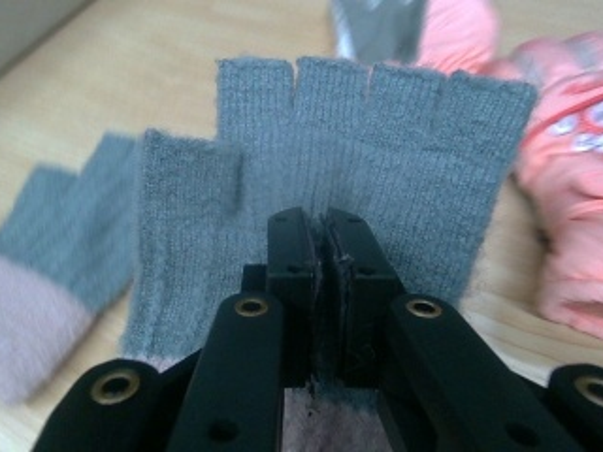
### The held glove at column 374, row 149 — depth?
Maybe 107 millimetres.

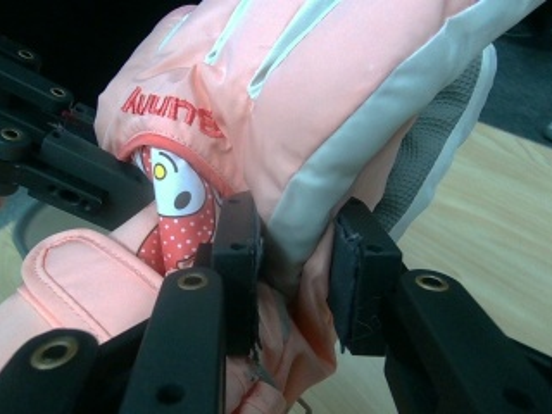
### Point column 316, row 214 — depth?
Maybe 88 millimetres.

